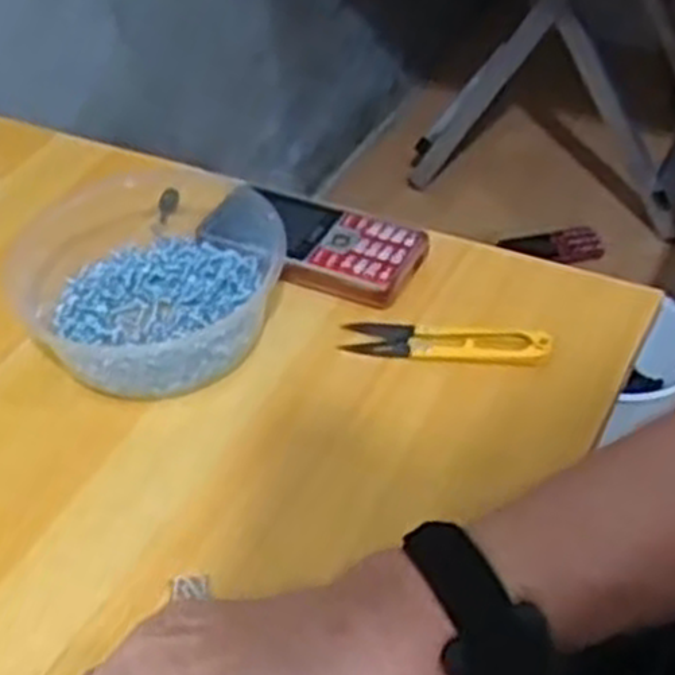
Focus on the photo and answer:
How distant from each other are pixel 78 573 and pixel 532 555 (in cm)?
22.2

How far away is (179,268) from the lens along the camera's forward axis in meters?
0.609

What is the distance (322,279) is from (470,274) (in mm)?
84

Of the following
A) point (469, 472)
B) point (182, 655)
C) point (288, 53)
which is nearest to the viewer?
point (182, 655)

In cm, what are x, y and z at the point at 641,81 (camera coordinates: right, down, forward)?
(49.6, -42.1, 178.5)

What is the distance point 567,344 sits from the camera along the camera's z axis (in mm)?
556

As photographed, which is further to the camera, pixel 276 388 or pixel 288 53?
pixel 288 53

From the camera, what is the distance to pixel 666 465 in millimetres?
365

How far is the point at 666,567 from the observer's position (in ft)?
1.163

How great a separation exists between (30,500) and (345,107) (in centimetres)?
116.0

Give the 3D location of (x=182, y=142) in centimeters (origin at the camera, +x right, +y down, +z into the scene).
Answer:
(-18.0, -22.4, 122.1)

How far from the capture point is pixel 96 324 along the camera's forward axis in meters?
0.584

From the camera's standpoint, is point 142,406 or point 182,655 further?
point 142,406

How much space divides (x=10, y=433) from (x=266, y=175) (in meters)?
0.953

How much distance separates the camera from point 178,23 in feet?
3.863

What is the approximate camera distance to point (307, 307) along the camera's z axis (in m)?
0.597

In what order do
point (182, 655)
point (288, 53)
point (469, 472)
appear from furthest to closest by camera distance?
point (288, 53)
point (469, 472)
point (182, 655)

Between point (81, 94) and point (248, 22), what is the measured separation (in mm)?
325

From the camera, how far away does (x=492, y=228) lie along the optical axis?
154.7 centimetres

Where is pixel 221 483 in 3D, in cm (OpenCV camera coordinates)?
(-5.6, 7.0, 51.2)

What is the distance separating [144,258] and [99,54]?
524 mm

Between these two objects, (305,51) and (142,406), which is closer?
(142,406)

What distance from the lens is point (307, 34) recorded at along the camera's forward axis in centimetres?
142.4
